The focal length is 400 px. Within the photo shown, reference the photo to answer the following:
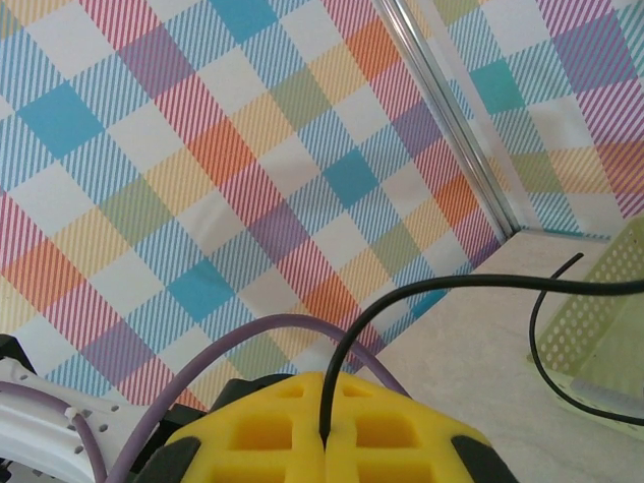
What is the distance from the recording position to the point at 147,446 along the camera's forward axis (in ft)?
0.909

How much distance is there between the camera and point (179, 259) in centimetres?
69.0

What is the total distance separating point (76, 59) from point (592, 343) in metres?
0.838

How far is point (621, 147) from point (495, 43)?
0.799 feet

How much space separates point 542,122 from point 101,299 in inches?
30.99

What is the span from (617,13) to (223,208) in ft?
1.996

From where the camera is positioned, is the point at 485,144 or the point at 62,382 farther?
the point at 485,144

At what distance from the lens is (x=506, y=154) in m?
0.770

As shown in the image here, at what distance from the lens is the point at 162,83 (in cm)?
64.9

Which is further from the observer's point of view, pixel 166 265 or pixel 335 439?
pixel 166 265

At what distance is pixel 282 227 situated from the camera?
2.429 ft

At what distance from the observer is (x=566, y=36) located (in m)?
0.536

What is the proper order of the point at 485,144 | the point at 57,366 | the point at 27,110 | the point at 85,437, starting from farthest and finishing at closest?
the point at 485,144 → the point at 57,366 → the point at 27,110 → the point at 85,437

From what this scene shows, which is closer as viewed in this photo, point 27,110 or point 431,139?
point 27,110

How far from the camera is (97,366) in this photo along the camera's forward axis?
66.9 centimetres

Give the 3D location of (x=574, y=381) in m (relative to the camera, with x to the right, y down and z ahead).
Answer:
(0.254, 0.141, 0.401)

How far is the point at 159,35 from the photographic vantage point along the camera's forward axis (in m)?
0.639

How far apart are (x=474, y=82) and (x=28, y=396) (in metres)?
0.769

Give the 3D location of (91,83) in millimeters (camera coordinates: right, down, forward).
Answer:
(-362, -247, 618)

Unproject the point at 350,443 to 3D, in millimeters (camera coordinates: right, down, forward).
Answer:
(4, 32, 63)

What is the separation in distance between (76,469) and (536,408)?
48.8cm

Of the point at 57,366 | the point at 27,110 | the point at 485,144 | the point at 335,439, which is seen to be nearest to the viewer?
the point at 335,439

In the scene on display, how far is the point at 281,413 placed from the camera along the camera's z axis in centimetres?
7.1
